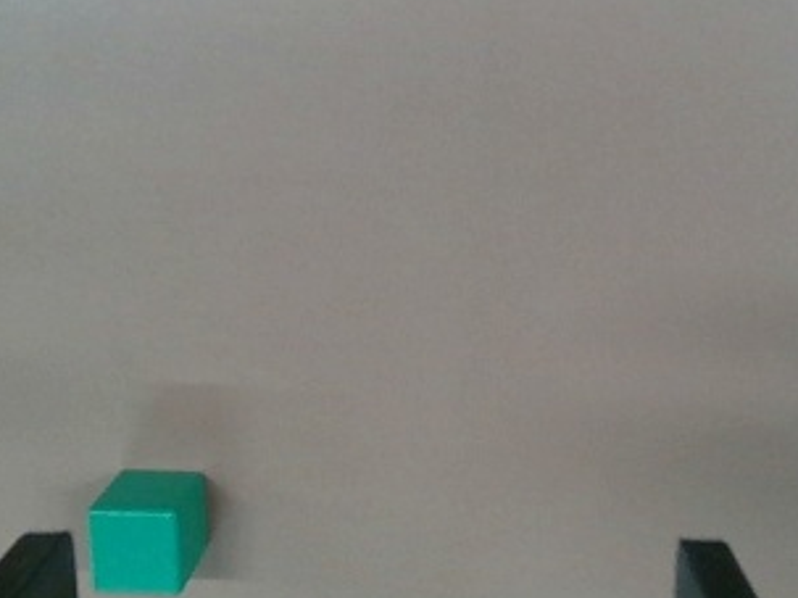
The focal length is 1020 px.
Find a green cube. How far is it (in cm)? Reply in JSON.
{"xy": [151, 512], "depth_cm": 54.1}
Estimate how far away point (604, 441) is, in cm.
57.0
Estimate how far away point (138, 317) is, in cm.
57.0
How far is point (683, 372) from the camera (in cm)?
56.1
